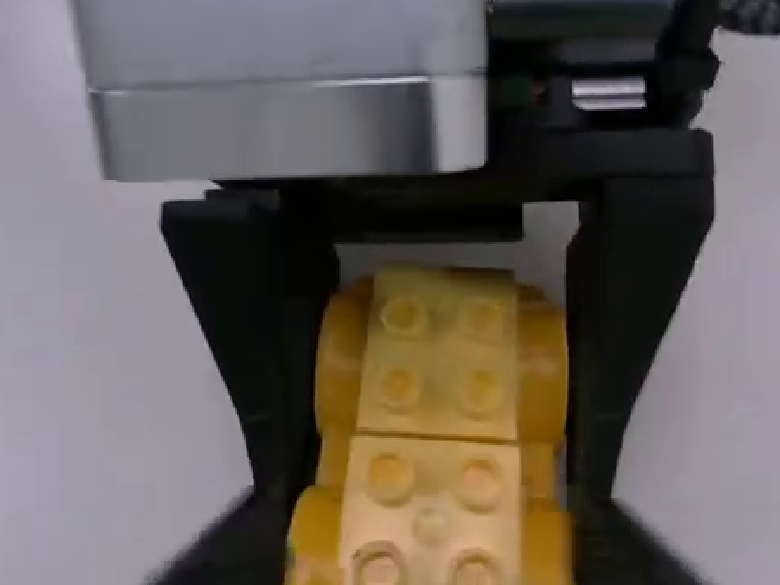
Query: How far is the yellow assembly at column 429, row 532 from me, looking through this camera? [mm] Roughly is fine.
Result: 113 millimeters.
Query: What lateral and vertical jog brings the TCP onto the line toward the yellow assembly? [mm] Roughly is fine.
Result: Right: 0 millimeters, down: 16 millimeters.
